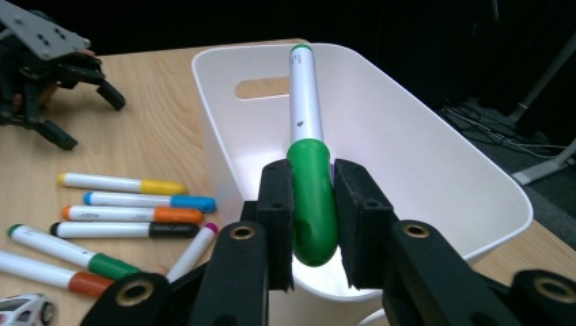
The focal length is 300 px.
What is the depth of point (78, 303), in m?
0.24
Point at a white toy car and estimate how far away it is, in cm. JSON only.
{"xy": [26, 309], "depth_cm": 21.1}
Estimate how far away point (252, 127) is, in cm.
36.2
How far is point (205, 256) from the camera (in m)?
0.29
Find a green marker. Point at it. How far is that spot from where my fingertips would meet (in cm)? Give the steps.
Where the fingertips would meet: at (310, 180), depth: about 11.2 cm
Green marker: at (314, 238), depth: about 8.8 cm
Forward = object depth - fingertip depth = 8.8 - 11.2 = -2.4 cm
Right of the fingertips: about -0.1 cm
Down from the fingertips: about 1.6 cm
Total distance = sqrt(forward^2 + right^2 + down^2) = sqrt((-2.4)^2 + (-0.1)^2 + 1.6^2) = 2.9 cm
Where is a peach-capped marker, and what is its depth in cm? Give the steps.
Pixel: (87, 213)
Opposite edges: (61, 212), (202, 215)
Apparent span = sqrt((202 - 61)^2 + (215 - 212)^2) = 141 px
Physical span: about 13.5 cm
Depth = focal length * physical span / apparent span = 300 * 13.5 / 141 = 28.7 cm
